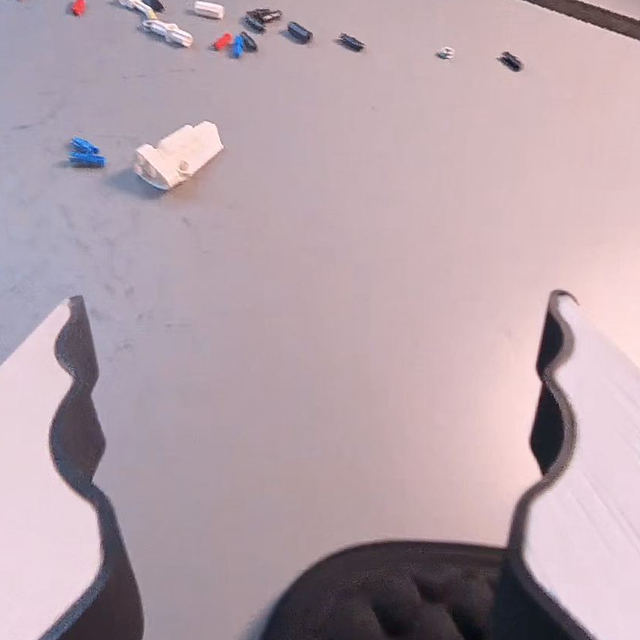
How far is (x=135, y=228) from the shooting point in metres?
0.282

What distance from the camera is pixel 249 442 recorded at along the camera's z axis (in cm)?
22.2

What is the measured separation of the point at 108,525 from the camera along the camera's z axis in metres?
0.076

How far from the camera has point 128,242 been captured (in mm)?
275

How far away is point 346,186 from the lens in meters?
0.316

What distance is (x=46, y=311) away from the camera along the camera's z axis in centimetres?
24.7

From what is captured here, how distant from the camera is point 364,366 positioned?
0.814 ft

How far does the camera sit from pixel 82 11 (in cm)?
38.8
